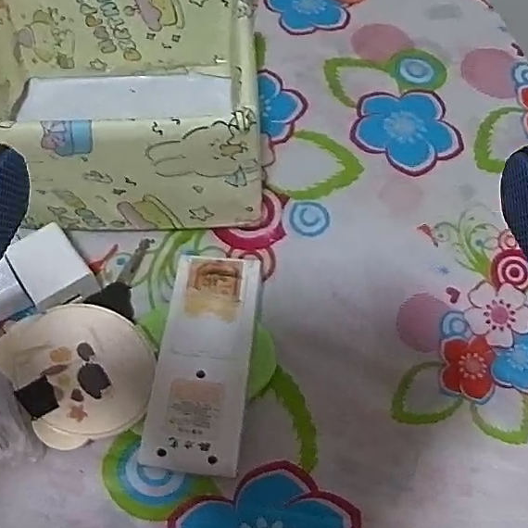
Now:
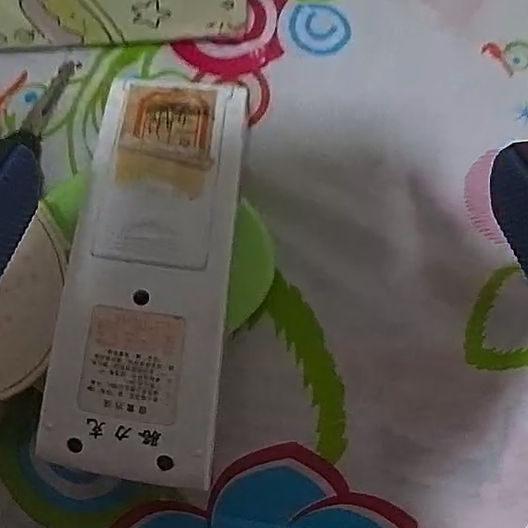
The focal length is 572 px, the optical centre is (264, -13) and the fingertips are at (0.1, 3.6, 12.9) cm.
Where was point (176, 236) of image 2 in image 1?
[220, 342]
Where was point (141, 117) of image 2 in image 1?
[198, 278]
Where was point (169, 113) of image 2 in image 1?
[215, 275]
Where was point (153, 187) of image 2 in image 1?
[206, 316]
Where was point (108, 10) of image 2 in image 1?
[174, 211]
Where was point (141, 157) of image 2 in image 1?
[199, 299]
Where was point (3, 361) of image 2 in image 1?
[116, 412]
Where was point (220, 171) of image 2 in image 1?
[244, 307]
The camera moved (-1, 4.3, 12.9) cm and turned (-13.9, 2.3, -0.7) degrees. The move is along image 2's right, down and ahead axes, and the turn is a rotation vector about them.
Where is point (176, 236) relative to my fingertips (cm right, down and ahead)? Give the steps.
In image 1: (220, 342)
Lens distortion: too large to triangulate
Depth by eye ≈ 14.1 cm
Right of the camera ≈ -2.3 cm
Down from the camera ≈ 6.7 cm
From the fingertips = (right, down, depth) - fingertips = (-2.3, 6.7, 14.1) - (0.1, 3.6, 12.9) = (-2.4, 3.1, 1.2) cm
Between the fingers? no
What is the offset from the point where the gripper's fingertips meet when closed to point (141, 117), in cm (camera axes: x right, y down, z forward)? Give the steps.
In image 1: (198, 278)
Lens distortion: too large to triangulate
Depth by eye ≈ 16.7 cm
Right of the camera ≈ -3.7 cm
Down from the camera ≈ 3.9 cm
From the fingertips = (right, down, depth) - fingertips = (-3.7, 3.9, 16.7) - (0.1, 3.6, 12.9) = (-3.8, 0.3, 3.8) cm
Between the fingers? no
